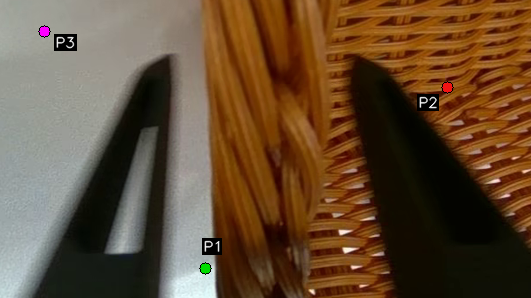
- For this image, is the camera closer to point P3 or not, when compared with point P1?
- Yes
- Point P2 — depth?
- ~17.7cm
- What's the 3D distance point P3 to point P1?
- ~11.2cm
